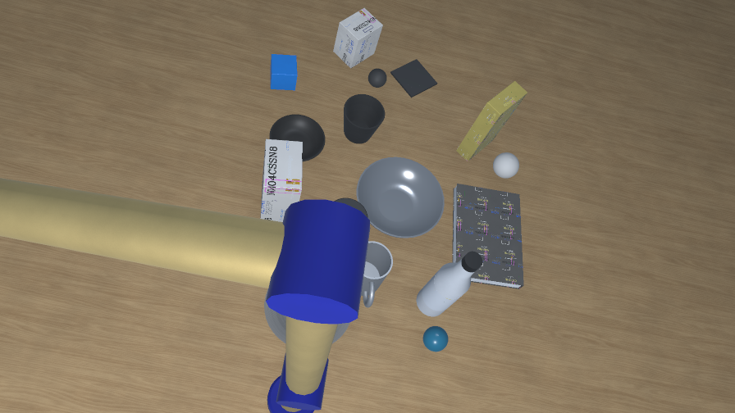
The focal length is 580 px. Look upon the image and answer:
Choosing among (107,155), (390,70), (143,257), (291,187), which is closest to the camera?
(143,257)

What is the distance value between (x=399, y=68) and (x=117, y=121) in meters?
0.632

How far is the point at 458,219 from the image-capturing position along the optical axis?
119.4 cm

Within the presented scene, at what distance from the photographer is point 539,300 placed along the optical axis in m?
1.175

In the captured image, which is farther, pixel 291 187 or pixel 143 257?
pixel 291 187

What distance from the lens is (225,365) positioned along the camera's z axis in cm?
100.0

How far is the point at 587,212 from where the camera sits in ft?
4.249

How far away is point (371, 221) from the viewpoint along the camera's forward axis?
3.762ft

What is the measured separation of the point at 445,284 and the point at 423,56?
2.121ft

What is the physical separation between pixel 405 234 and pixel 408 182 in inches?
5.08

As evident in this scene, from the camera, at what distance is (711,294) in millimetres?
1265

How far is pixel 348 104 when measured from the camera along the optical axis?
121.1 cm

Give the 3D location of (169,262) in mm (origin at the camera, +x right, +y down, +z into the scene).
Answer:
(-147, 42, 428)

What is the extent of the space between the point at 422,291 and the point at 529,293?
0.803ft

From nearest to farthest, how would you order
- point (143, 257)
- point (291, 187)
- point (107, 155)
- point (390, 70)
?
point (143, 257)
point (291, 187)
point (107, 155)
point (390, 70)

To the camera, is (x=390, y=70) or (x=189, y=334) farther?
(x=390, y=70)

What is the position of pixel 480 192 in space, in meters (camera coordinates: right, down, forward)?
(0.241, -0.029, 1.233)

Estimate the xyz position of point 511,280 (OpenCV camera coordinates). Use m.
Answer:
(0.288, 0.148, 1.156)

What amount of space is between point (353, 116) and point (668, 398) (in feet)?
2.810

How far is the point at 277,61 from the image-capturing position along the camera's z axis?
1.240m

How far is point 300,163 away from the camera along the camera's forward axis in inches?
40.12

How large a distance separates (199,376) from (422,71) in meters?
0.833

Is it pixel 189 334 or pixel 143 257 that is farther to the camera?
pixel 189 334
